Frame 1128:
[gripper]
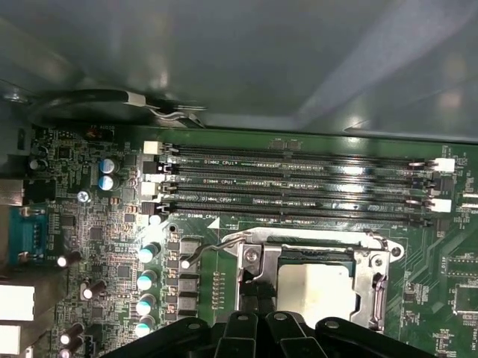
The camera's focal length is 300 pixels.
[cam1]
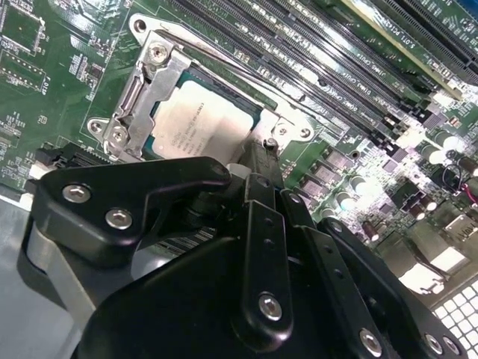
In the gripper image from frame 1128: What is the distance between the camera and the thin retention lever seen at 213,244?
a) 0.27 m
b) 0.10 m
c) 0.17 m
c
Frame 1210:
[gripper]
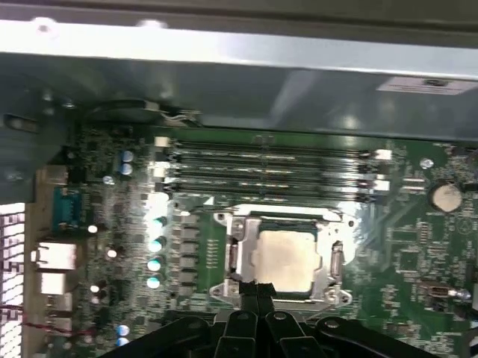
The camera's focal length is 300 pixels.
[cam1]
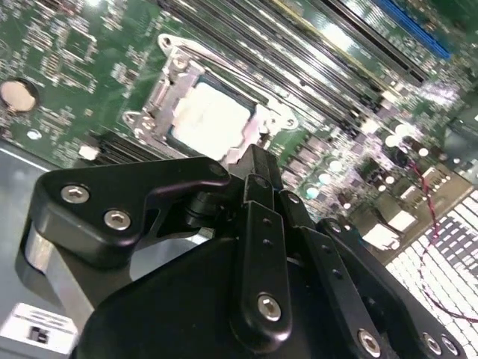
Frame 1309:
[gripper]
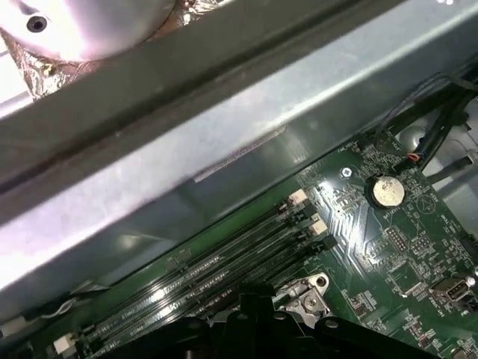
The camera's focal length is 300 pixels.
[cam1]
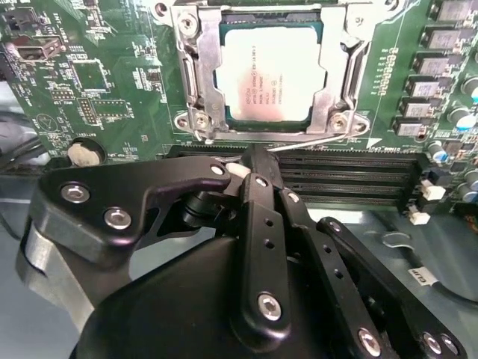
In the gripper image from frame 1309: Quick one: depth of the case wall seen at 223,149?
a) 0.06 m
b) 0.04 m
b
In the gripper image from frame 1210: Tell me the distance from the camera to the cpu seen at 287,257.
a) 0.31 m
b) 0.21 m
b
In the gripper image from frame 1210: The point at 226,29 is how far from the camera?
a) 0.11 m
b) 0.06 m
b
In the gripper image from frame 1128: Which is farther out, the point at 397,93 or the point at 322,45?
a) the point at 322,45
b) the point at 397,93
b
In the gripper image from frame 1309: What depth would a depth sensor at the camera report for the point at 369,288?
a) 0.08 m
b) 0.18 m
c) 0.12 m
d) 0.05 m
b
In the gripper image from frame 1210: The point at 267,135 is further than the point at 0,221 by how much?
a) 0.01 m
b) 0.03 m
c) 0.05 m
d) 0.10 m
c
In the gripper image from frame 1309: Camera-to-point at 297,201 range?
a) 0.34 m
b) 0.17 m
b
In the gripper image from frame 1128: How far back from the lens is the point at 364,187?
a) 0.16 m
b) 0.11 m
a
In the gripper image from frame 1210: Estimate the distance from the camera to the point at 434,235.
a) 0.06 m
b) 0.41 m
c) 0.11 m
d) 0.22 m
d
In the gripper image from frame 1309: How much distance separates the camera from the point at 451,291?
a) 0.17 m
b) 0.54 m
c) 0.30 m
a
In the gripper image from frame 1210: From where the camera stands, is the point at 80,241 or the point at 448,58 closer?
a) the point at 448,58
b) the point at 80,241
a
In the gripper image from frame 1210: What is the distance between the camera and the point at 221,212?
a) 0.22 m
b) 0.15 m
a
